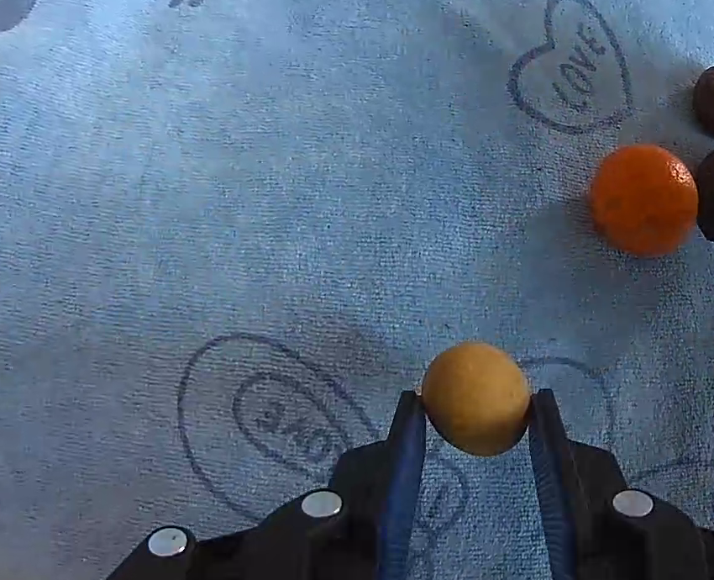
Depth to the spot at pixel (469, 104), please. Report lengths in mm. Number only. 191
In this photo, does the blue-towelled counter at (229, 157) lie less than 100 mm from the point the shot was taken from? No.
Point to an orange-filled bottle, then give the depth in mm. Not found.
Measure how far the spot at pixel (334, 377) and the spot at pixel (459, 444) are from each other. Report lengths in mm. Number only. 64
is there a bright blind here No.
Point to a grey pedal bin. No grey pedal bin visible.
